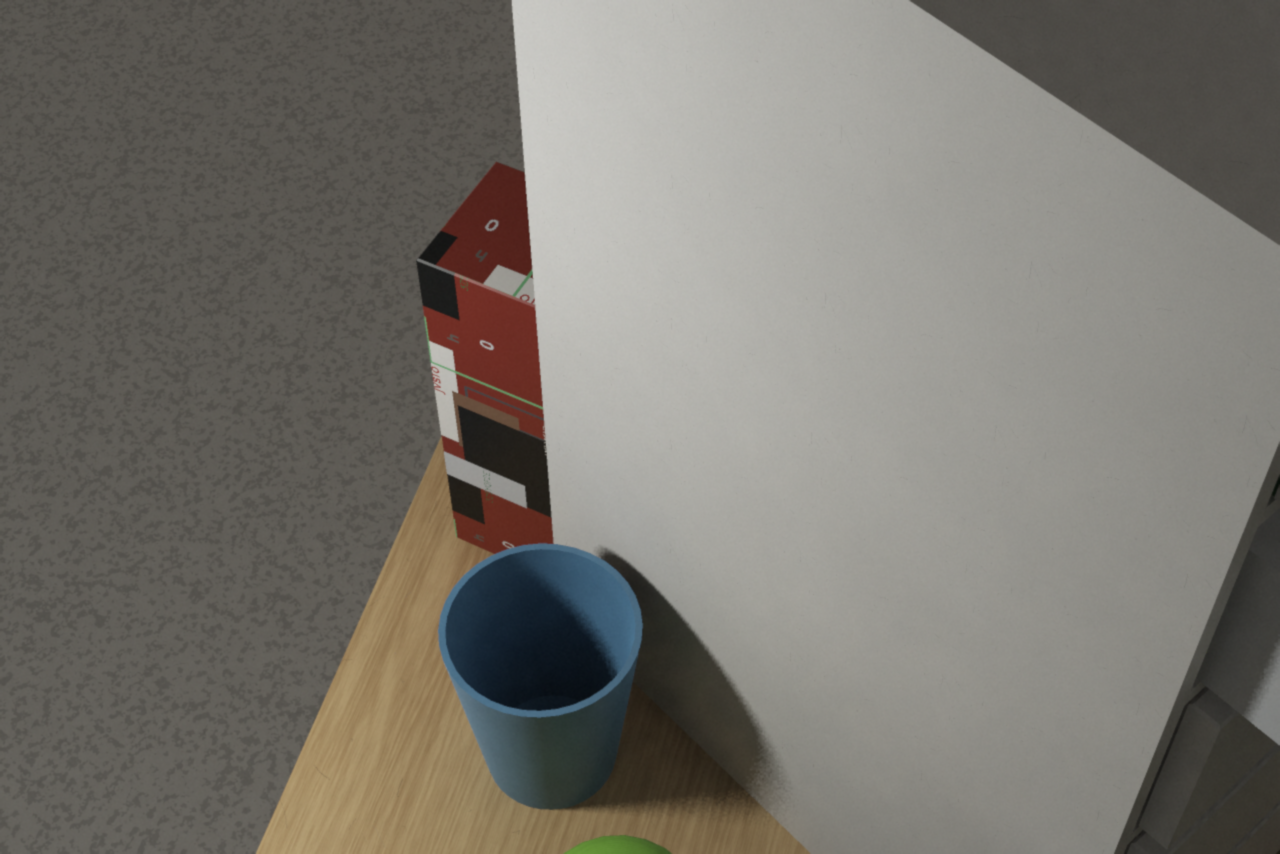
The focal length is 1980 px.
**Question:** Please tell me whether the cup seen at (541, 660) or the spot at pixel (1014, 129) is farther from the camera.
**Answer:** The cup seen at (541, 660), it's more distant.

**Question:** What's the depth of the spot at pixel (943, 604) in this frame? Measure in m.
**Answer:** Its depth is about 0.66 meters.

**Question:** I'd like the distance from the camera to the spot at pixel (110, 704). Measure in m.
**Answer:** About 1.91 meters from the camera.

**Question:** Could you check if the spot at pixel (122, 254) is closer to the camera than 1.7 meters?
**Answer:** No

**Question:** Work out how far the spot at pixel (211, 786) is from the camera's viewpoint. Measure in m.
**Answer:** It's roughly 1.86 meters from the lens.

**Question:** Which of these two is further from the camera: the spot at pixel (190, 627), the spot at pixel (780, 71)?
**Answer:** I think the spot at pixel (190, 627).

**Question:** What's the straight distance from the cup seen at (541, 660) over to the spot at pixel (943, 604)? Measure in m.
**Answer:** I'd say 0.29 meters.

